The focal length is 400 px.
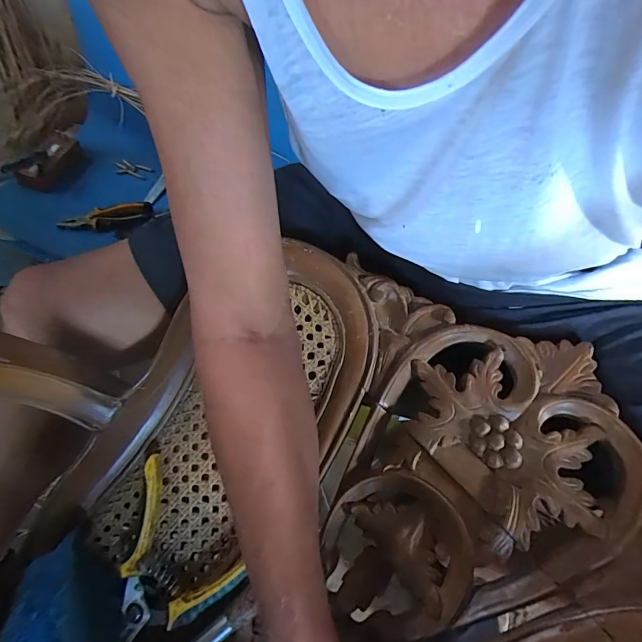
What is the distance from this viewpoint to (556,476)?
1.065ft

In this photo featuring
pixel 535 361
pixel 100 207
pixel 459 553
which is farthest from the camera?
pixel 100 207

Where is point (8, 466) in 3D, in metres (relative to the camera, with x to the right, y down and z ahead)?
(-0.372, 0.173, 0.483)

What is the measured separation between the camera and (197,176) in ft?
0.762

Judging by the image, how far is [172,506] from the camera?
1.268 ft

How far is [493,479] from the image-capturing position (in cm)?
34.1

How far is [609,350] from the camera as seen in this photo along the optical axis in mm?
359

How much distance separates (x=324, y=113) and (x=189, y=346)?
0.260 m

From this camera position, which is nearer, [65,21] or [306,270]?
[306,270]

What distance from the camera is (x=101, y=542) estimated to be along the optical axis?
15.11 inches

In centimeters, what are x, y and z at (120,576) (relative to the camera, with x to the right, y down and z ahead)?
(-18.5, 23.6, 37.3)

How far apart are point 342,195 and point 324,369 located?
0.536 ft

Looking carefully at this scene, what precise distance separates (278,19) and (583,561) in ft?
1.319

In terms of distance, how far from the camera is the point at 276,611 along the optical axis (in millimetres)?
249

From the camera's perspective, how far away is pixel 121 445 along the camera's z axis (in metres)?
0.386

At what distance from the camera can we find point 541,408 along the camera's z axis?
0.348 m

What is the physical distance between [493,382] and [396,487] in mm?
128

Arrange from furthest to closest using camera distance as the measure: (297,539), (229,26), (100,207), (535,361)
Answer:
(100,207) > (535,361) > (297,539) > (229,26)

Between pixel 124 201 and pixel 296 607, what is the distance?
75.5cm

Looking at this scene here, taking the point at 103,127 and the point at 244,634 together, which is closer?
the point at 244,634

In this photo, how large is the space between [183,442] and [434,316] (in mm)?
272

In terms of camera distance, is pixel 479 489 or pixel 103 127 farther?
pixel 103 127

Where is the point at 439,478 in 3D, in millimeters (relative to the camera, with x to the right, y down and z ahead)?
(103, 136, 350)
